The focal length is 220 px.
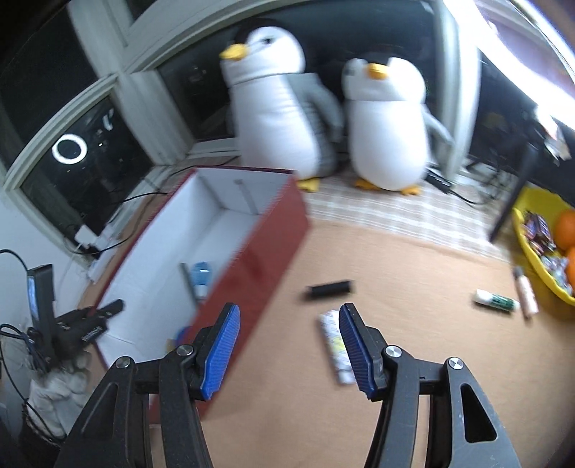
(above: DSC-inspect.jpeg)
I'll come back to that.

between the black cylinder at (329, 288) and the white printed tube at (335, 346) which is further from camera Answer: The black cylinder
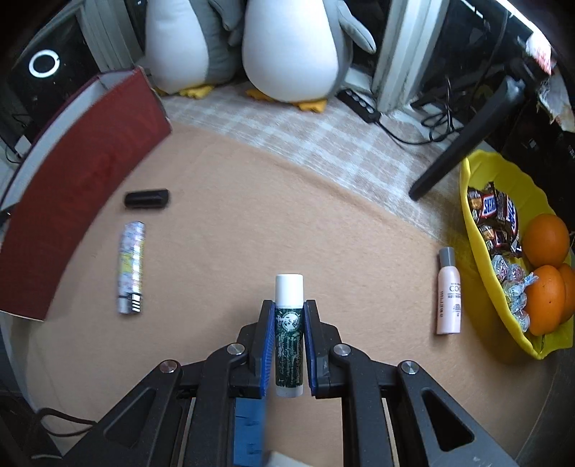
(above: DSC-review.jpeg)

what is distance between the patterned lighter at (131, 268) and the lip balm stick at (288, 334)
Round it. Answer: About 15 cm
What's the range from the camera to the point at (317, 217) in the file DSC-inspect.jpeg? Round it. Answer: About 33 cm
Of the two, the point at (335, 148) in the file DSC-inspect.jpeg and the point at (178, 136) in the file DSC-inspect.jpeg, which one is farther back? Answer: The point at (178, 136) in the file DSC-inspect.jpeg
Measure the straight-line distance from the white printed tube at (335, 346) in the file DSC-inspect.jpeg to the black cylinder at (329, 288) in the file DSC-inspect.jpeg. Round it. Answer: About 7 cm
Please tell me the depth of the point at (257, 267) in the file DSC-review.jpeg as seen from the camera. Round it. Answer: About 17 cm
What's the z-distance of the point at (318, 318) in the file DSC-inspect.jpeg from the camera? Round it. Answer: About 25 cm
